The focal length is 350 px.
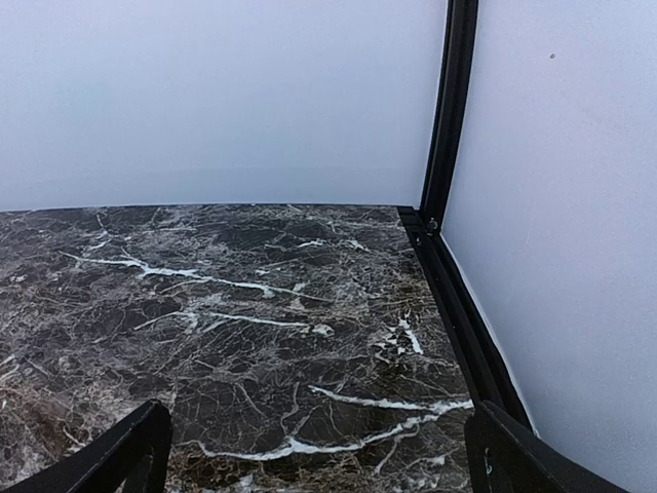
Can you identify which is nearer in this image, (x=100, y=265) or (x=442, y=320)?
(x=442, y=320)

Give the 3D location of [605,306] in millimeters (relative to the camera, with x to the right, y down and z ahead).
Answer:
(191, 39, 179)

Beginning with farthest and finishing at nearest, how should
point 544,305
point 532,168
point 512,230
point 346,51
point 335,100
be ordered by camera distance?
point 335,100 > point 346,51 > point 512,230 > point 532,168 > point 544,305

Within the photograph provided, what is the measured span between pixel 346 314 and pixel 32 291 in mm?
330

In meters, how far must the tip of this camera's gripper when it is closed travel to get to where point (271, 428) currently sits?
0.131

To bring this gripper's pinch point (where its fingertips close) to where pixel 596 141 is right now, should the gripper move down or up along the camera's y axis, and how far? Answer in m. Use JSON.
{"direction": "up", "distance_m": 0.127}

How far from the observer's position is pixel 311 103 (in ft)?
1.374

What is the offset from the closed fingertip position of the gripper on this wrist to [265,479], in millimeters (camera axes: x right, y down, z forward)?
(-32, 84, 81)

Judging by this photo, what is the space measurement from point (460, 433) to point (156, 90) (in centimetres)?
48.7

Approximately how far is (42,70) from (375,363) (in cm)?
56.5

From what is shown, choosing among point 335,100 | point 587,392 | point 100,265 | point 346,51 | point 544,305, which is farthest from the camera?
point 335,100

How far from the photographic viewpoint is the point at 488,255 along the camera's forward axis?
352 millimetres

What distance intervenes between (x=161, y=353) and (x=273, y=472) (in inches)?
5.05

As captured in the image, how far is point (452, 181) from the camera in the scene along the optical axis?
45.3cm

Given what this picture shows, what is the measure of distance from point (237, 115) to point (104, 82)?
197mm

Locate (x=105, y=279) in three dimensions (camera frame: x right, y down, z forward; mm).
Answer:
(-219, 33, 315)

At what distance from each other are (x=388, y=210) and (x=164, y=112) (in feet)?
1.062

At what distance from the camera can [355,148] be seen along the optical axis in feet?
1.489

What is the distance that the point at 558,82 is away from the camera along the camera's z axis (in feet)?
0.728

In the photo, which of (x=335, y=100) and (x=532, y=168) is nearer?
(x=532, y=168)

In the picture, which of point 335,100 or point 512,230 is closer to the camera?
point 512,230

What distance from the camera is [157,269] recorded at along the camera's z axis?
33.4cm

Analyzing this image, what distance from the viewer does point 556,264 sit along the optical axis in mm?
237

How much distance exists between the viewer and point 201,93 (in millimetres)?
402

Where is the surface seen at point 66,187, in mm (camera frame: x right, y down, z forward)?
(-400, -95, 453)

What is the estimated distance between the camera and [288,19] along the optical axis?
358 millimetres

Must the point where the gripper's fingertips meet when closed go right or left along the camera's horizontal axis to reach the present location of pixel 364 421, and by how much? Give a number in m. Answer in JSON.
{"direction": "right", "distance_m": 0.030}
